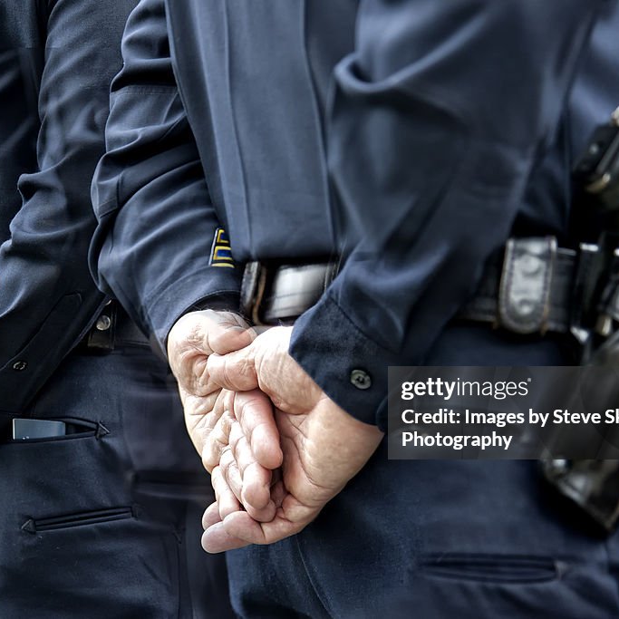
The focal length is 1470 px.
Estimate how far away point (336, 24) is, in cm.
119.4
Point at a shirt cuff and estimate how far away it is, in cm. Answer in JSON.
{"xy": [343, 361], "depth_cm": 113.8}
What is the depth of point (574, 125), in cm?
110.8
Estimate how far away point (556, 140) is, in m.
1.112
